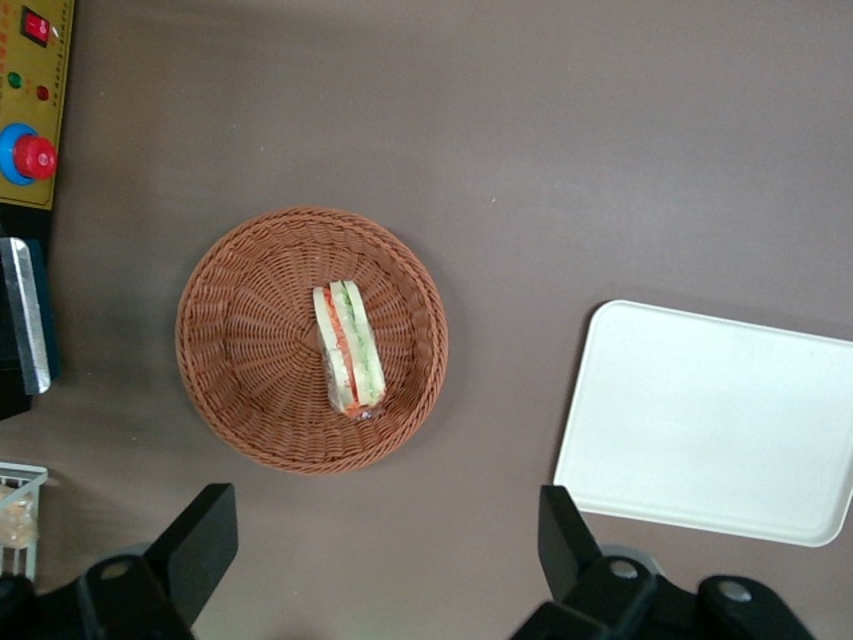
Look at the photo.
<question>Once the photo is flipped top to bottom, which side of the frame holds the tray at [720, 420], right or left?</question>
<answer>right</answer>
<question>After spinning the image a half circle, would the basket at [233, 387] lie left or right of centre?</question>
<answer>right</answer>
